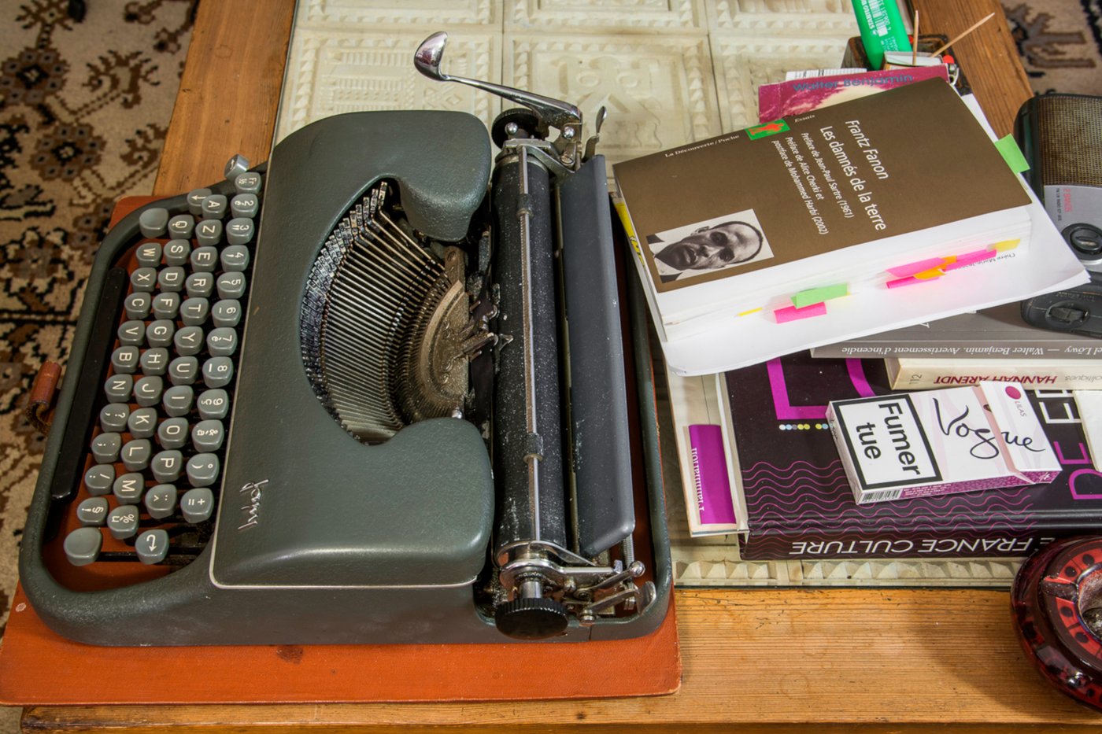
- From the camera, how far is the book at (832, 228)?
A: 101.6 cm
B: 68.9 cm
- B
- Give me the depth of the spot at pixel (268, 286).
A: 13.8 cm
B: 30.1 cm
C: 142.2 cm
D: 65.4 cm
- D
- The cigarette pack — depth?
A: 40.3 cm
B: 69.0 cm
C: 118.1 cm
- B
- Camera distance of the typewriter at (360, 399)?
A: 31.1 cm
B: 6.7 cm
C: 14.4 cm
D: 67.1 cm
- D
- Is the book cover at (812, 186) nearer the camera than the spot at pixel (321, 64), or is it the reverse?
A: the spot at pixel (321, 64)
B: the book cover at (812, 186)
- B
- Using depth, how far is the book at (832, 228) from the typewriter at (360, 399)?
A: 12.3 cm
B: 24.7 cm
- B
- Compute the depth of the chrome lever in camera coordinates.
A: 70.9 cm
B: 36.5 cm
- A
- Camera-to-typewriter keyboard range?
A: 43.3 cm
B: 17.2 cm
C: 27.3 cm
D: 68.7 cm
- D
